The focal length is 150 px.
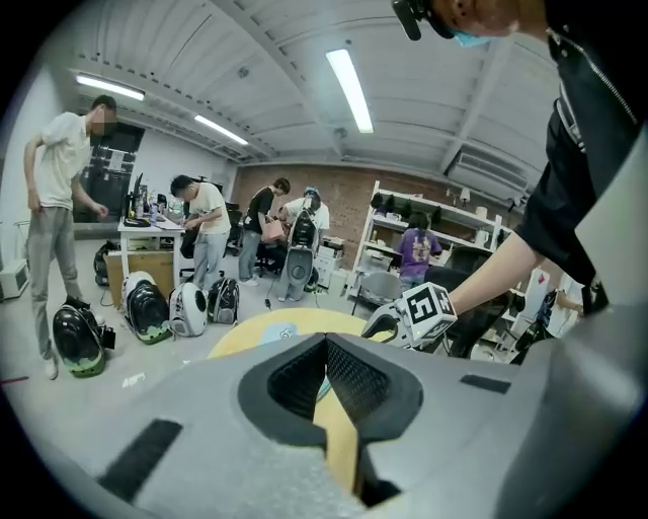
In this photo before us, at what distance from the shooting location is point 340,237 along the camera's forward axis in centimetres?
325.9

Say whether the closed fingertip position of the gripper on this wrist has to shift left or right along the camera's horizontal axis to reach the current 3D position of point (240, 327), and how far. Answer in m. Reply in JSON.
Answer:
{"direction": "left", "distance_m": 0.246}

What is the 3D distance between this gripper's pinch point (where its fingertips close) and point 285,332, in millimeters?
270

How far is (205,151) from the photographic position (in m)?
3.18

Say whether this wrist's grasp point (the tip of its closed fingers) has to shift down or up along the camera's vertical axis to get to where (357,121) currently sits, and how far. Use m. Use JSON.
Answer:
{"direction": "up", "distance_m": 1.829}

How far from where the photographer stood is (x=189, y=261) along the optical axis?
216.1cm

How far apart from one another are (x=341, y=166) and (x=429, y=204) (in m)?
2.11

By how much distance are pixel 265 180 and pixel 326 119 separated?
2604mm

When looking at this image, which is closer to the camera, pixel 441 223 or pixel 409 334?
pixel 409 334

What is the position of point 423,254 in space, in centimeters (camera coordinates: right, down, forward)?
(119.6, -3.5, 165.2)

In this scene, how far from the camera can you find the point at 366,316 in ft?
7.08

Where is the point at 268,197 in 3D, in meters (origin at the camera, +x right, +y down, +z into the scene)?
(-0.743, -0.815, 1.903)

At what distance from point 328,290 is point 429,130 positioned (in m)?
3.00

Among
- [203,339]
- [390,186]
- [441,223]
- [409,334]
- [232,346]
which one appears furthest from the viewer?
[390,186]

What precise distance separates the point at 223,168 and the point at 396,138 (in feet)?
15.94

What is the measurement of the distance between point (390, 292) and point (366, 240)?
51.13 inches

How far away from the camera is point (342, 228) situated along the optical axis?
10.605 ft

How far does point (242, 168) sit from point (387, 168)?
4.54m

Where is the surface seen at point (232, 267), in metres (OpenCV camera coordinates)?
(-1.741, 0.175, 2.639)

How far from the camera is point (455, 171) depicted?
1951mm

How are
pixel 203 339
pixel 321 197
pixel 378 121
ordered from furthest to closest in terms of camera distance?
pixel 321 197 → pixel 378 121 → pixel 203 339

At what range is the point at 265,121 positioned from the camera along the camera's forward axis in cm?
236.2

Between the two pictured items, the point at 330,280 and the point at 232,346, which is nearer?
the point at 232,346

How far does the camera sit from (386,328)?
0.33 meters

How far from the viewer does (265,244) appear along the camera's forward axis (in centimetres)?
259.0

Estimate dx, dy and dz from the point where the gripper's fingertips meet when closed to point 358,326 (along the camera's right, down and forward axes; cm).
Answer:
(12.5, 21.2, 43.9)

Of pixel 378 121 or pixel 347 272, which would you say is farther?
pixel 347 272
